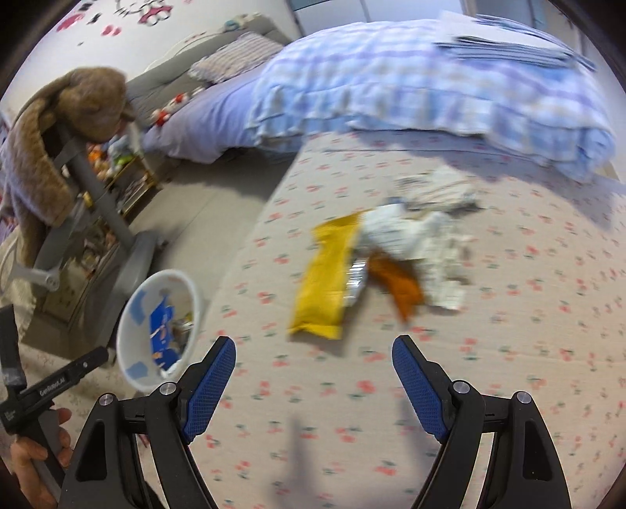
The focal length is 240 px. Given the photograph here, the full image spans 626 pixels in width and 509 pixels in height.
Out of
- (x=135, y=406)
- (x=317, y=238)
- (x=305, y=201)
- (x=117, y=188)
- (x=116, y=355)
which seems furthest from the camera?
(x=117, y=188)

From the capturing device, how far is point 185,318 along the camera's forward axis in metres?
0.42

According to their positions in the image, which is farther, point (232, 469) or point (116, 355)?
point (116, 355)

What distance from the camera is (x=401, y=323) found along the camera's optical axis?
0.19 meters

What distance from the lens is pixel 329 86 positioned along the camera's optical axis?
310 mm

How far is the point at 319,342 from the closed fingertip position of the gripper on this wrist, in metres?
0.07

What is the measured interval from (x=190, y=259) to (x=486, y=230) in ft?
2.92

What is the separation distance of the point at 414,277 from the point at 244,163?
1119mm

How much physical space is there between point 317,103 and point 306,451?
47.2cm

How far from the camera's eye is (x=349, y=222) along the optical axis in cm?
23.1

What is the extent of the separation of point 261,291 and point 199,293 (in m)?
0.11

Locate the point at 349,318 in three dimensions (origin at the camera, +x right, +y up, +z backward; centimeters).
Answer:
(3.0, -3.6, -20.4)

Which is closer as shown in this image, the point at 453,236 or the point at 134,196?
the point at 453,236

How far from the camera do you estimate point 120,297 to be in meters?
0.73

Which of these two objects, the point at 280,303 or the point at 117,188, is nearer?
the point at 280,303

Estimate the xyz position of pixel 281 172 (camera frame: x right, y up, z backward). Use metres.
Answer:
(-0.139, 0.422, -0.914)

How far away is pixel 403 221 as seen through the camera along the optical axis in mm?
175

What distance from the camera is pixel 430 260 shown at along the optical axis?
0.17 meters

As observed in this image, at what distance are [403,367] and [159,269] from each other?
1.03 meters

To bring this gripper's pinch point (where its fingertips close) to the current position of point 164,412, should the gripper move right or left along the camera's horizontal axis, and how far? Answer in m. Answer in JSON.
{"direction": "left", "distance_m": 0.050}

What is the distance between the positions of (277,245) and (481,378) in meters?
0.24

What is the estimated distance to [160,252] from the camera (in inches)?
36.33

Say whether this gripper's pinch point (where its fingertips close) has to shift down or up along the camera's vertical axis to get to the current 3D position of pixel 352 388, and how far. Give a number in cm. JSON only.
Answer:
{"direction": "down", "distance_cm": 5.2}

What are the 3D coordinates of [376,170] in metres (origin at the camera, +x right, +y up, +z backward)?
(0.080, 0.139, -0.289)

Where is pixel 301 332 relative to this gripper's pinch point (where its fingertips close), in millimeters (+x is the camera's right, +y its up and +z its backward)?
(-13, -14, -81)

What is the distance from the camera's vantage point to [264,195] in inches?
34.04

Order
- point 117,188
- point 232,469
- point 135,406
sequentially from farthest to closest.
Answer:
point 117,188 > point 232,469 > point 135,406
